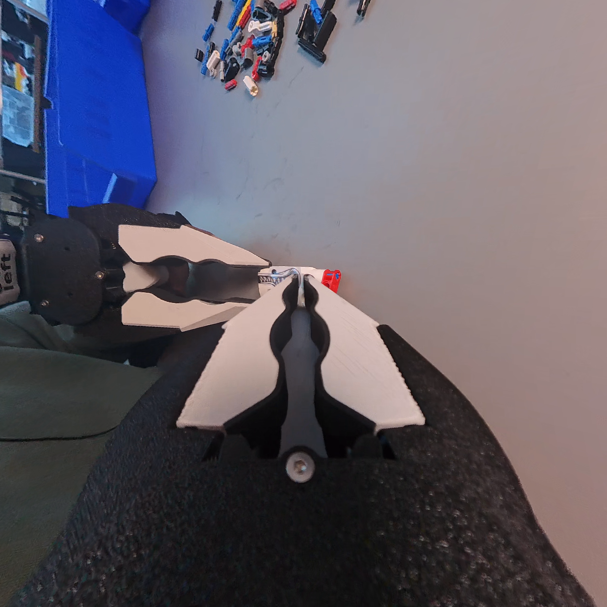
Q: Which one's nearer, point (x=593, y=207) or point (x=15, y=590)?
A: Pretty sure it's point (x=593, y=207).
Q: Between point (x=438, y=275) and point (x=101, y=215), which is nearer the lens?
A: Point (x=438, y=275), by the look of it.
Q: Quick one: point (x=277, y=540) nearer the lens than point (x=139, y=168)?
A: Yes
